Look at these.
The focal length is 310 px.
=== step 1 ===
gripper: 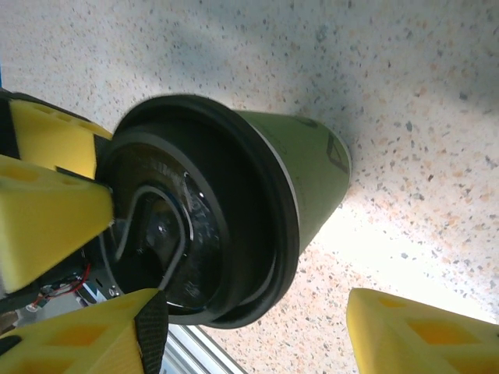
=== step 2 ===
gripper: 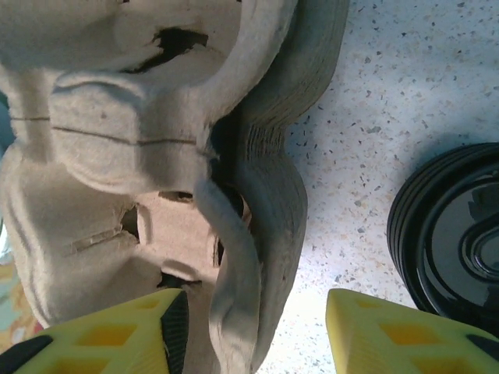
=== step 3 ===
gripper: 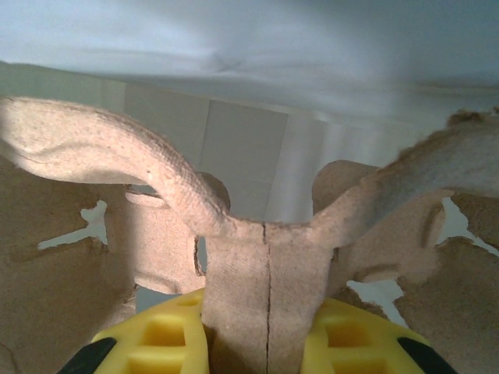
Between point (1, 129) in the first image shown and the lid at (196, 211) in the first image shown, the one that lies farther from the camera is point (1, 129) in the first image shown.
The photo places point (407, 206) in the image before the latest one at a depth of 13.6 cm.
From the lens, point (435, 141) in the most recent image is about 6.2 cm away.
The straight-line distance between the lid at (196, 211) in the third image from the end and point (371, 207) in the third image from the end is 12.7 cm.
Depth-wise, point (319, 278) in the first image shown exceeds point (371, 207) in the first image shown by 3.3 cm.
